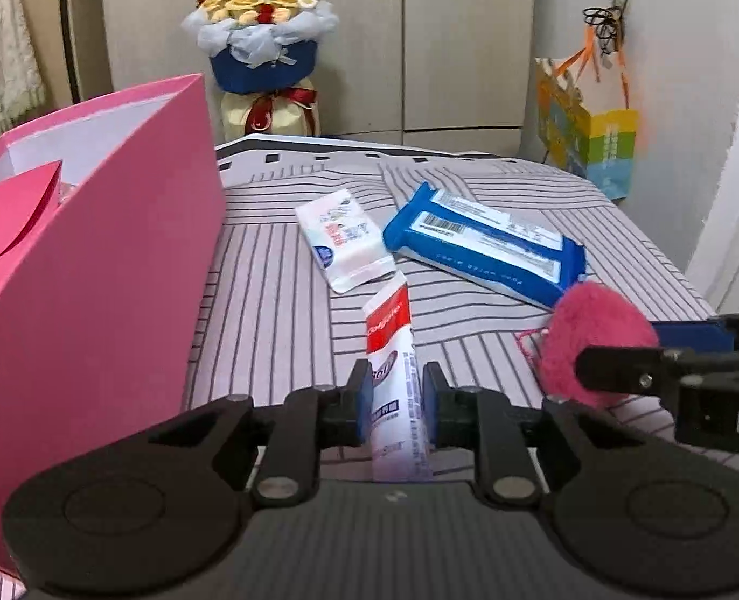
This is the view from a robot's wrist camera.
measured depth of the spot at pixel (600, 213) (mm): 313
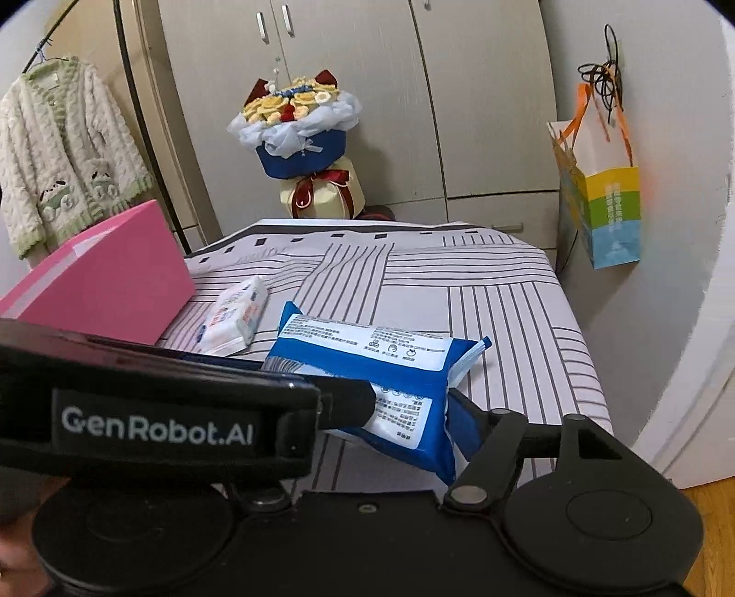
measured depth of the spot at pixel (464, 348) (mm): 144
